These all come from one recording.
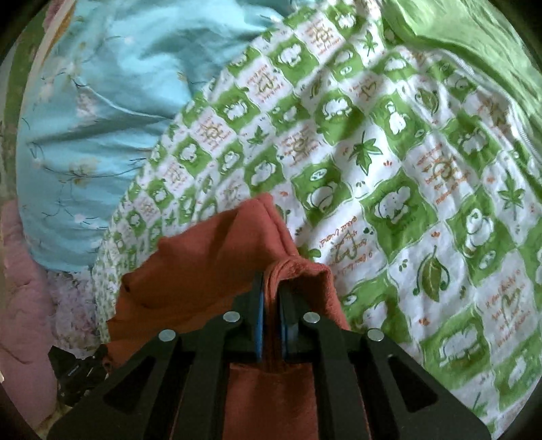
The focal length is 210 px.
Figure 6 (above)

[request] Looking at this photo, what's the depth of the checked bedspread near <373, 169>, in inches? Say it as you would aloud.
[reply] Five inches
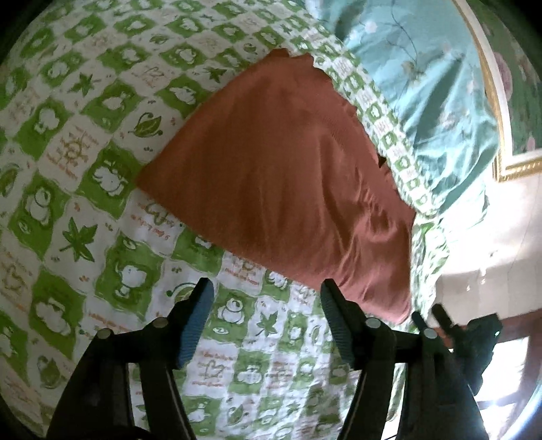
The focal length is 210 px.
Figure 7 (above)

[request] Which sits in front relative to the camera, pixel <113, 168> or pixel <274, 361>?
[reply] Pixel <113, 168>
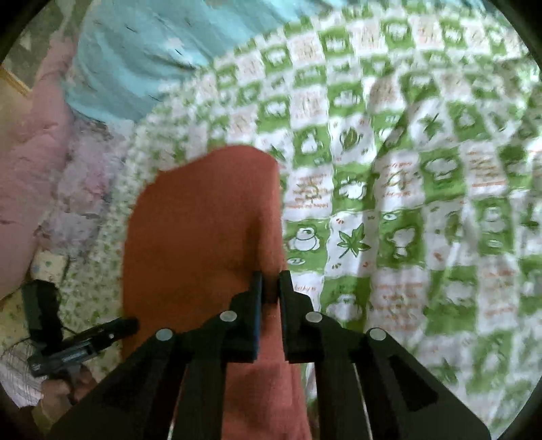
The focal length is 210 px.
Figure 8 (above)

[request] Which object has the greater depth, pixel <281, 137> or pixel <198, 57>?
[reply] Pixel <198, 57>
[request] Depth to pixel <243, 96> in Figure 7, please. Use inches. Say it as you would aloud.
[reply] Seven inches
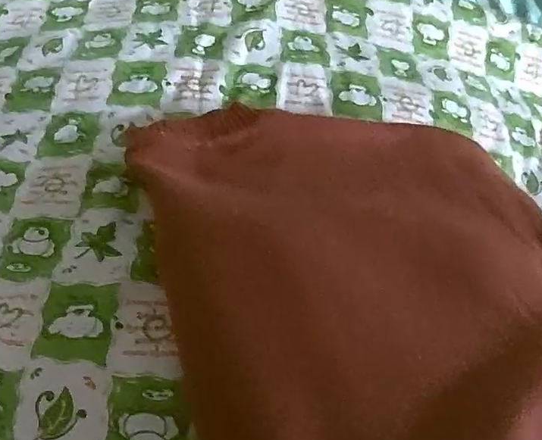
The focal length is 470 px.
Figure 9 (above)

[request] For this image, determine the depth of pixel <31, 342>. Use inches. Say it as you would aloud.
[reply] Eight inches
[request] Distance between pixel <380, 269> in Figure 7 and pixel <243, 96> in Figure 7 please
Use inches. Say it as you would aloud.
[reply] Twelve inches
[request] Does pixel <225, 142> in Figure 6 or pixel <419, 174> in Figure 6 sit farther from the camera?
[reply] Pixel <225, 142> in Figure 6
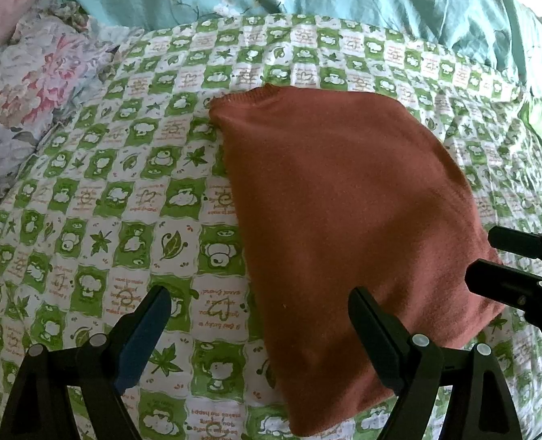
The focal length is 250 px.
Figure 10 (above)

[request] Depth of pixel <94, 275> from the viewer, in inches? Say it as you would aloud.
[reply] Seven inches
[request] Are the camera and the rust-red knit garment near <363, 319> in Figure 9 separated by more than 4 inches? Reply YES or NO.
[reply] YES
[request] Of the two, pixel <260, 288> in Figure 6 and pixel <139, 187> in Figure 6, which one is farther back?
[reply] Pixel <139, 187> in Figure 6
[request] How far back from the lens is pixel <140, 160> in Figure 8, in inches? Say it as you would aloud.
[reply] Fifteen inches
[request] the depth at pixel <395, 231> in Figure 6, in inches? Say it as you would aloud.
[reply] Four inches
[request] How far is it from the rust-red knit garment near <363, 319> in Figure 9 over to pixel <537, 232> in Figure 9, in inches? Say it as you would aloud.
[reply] Six inches
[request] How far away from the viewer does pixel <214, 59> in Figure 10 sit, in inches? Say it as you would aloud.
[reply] Twelve inches
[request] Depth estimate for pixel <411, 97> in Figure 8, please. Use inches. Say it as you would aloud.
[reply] Five inches
